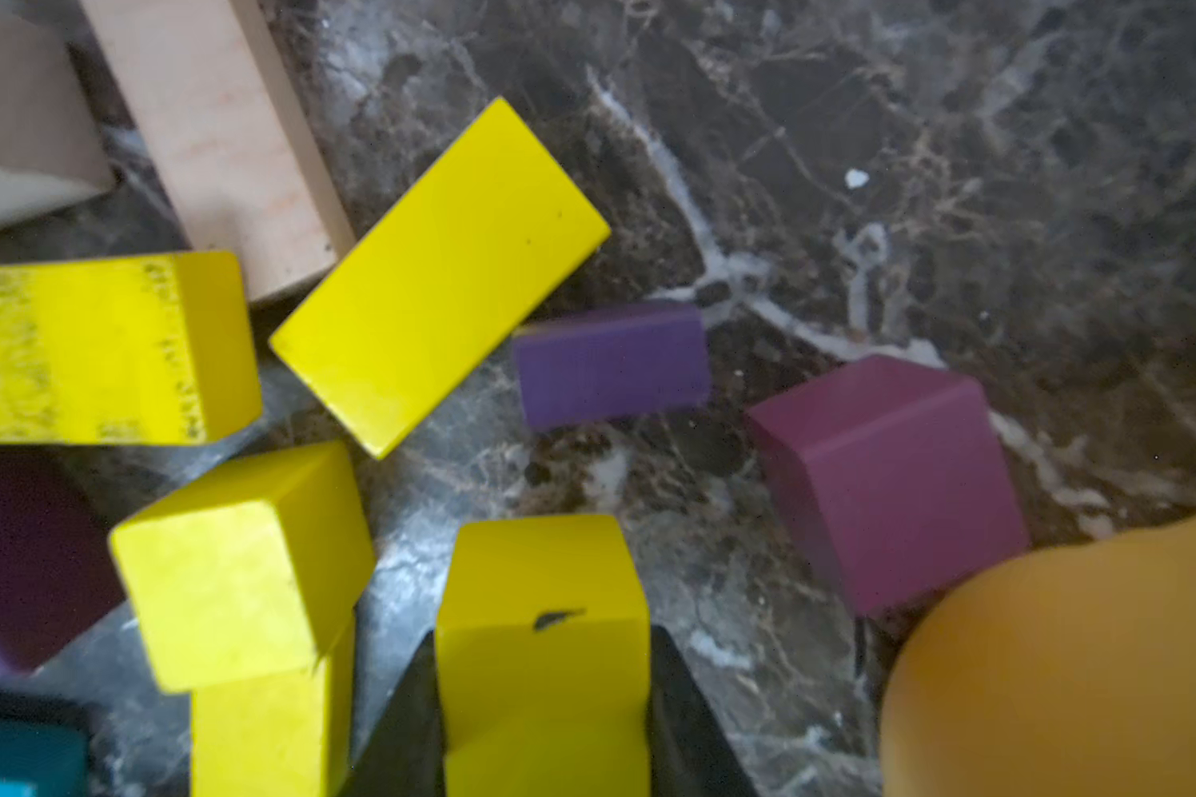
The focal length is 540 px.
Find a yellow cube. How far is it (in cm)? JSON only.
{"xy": [546, 616], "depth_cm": 7.4}
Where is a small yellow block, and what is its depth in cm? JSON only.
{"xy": [493, 226], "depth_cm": 9.7}
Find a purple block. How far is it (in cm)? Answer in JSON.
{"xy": [877, 443], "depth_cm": 8.6}
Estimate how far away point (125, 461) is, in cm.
12.0
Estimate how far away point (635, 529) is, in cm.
12.0
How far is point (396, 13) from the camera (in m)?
0.11
